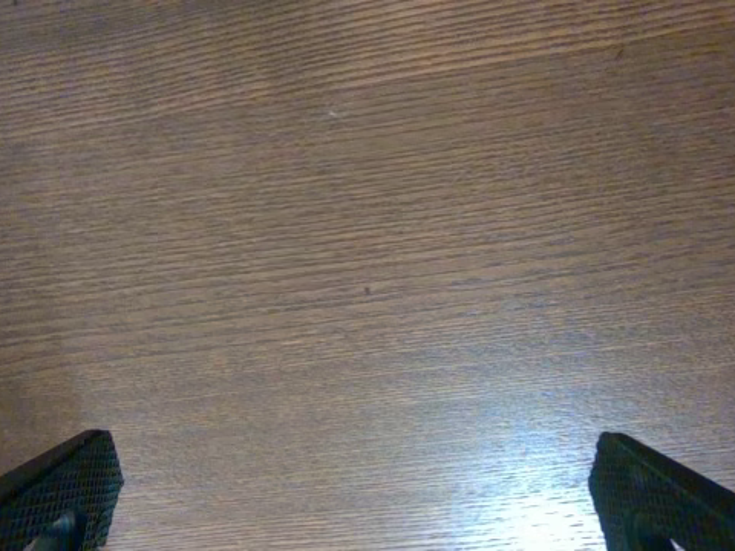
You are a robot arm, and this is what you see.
### Has point [250, 86] got more than 8.8 cm of space between it and the camera? Yes or no?
yes

### I'd like the distance from the camera to point [354, 260]. Report lengths in centimeters. Round it. Number only.
22

### Please report the distance between the lens and point [95, 348]. Report lengths in centimeters. Round it. Number only.
22

### Looking at this photo, what's the depth of point [588, 81]? Report lengths in centimeters. Round it. Number only.
21

### From where this photo was taken, how far away is point [250, 234]? Report lengths in centimeters. Round it. Number only.
22

### How far away from the viewer does point [328, 505] sit? Report lengths in centimeters. Round it. Number only.
23

